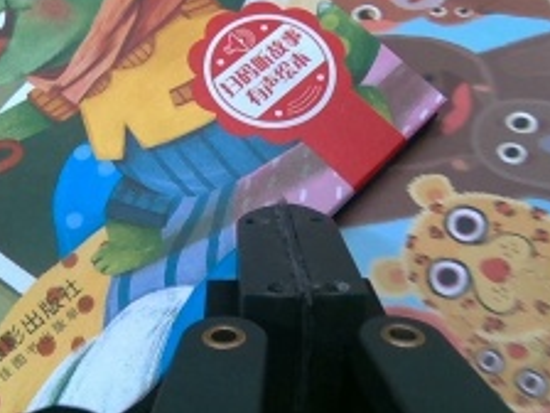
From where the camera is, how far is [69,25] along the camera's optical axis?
13.0 cm

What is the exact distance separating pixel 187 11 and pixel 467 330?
97 millimetres

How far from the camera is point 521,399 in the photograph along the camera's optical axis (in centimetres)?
9.6

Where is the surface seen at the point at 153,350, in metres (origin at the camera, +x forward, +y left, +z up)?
(0.087, 0.020, -0.024)

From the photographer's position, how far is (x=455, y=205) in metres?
0.12

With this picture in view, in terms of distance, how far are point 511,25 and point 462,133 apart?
0.132ft

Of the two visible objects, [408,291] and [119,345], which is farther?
[408,291]

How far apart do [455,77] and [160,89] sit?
7.5cm

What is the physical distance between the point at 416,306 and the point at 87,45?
96 mm

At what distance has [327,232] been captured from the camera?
90mm

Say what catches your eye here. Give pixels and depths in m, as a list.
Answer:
- red round sticker [271,70]: 0.121 m

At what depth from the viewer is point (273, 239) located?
8.8 centimetres

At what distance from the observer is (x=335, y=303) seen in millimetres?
73

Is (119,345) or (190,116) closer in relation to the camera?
(119,345)

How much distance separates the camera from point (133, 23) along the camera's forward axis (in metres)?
0.13

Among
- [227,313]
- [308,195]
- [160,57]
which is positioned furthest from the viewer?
[160,57]

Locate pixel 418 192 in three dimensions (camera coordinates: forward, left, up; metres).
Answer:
(0.123, -0.032, 0.003)

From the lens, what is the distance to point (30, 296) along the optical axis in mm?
94
